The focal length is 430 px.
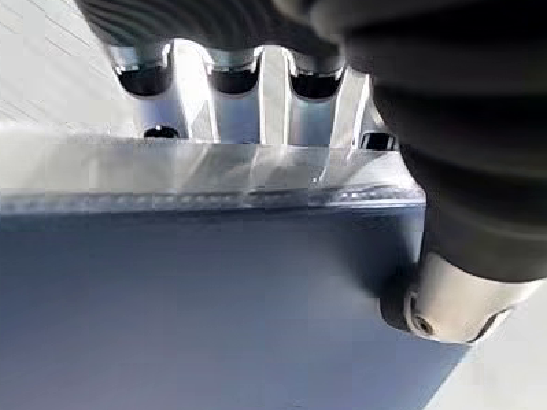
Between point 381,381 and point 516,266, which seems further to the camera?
point 381,381

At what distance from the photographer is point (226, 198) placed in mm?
73

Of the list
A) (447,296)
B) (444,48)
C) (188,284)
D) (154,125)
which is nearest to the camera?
(444,48)

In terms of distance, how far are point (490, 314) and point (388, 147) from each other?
0.204 ft

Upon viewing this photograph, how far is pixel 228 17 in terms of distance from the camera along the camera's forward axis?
0.079 meters

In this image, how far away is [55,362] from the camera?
0.068m

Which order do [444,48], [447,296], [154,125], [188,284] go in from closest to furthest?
[444,48] < [188,284] < [447,296] < [154,125]

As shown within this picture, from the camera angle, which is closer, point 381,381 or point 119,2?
point 119,2

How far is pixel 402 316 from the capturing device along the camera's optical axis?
0.112 metres

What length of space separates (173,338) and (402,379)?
4.02 inches

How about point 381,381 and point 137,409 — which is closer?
point 137,409

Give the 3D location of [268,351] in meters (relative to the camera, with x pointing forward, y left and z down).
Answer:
(0.094, 0.001, 0.034)

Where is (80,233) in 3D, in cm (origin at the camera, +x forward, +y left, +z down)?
(6.1, 2.7, 0.4)

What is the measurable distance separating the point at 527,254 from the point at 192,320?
6.6 centimetres

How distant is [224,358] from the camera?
8.8 centimetres

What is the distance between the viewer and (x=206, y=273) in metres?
0.075

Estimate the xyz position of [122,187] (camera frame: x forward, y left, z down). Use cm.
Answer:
(6.6, 2.3, -0.2)

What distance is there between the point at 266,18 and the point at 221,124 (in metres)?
0.075

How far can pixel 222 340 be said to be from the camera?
0.085m

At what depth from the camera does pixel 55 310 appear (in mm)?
64

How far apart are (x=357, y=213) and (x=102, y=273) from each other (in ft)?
0.165

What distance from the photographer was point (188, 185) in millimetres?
71

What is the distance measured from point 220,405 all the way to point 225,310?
30 millimetres
